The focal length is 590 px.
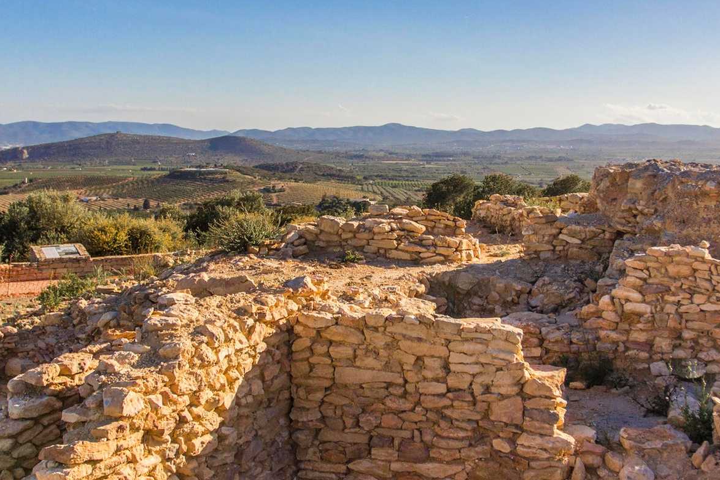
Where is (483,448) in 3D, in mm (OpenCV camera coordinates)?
(1132, 1894, 5313)

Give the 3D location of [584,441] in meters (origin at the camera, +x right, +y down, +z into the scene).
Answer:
(2.03, 1.82, 5.24)

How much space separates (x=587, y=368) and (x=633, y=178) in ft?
14.2

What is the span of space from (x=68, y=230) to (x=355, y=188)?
194 ft

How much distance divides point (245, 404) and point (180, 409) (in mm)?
783

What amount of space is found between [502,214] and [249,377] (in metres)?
9.57

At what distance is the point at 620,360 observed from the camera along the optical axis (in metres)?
6.90

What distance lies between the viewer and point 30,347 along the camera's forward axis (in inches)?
318

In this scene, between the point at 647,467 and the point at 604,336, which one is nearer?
the point at 647,467

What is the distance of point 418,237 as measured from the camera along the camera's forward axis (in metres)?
10.4

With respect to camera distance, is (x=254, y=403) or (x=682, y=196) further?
(x=682, y=196)

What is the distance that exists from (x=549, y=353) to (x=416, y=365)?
2.41m

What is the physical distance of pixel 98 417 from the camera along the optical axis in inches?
158

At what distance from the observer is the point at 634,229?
945 centimetres

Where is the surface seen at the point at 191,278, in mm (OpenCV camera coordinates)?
(-2256, 534, 8159)

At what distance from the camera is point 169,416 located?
4358mm

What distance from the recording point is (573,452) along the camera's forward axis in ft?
16.9

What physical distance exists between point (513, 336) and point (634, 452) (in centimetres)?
148

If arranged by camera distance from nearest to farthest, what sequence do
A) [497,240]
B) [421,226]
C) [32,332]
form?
[32,332] → [421,226] → [497,240]

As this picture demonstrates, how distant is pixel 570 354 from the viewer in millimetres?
7018

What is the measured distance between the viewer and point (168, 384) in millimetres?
4404

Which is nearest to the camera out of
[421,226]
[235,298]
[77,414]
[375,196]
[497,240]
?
[77,414]

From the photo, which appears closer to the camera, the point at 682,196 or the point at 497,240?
the point at 682,196
